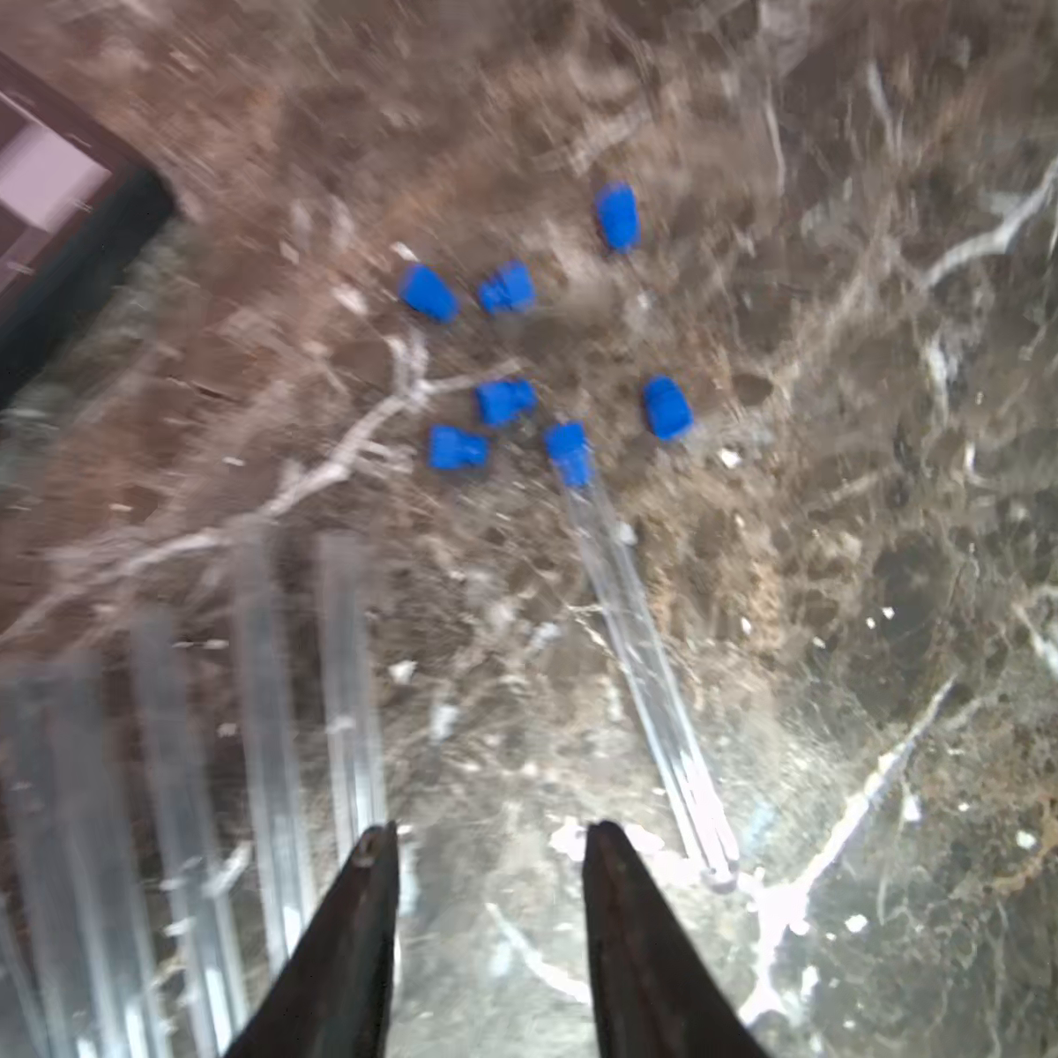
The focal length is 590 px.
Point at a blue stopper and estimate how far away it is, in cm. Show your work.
Pixel: (428, 295)
Edges: (403, 275), (456, 314)
Size in the image = sqrt((456 - 403)**2 + (314 - 275)**2) = 66 px
Physical size ~ 2.6 cm
Depth = focal length * physical size / size in the image = 590 * 2.6 / 66 = 23.2 cm
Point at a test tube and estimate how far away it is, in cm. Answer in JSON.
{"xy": [217, 1004], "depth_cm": 19.8}
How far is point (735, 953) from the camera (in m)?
0.20
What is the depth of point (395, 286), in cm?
25.4
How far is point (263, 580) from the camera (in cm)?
22.7
